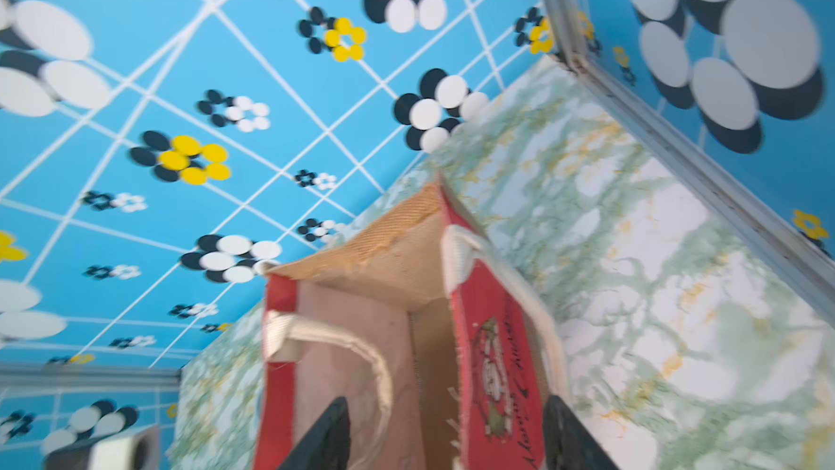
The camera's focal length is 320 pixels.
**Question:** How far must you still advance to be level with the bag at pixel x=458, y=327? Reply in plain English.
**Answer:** 7.9 centimeters or so.

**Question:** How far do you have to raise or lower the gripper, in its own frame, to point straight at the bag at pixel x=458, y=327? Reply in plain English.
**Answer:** Move the gripper 3.8 centimeters down.

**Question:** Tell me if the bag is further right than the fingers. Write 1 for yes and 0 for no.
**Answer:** 1

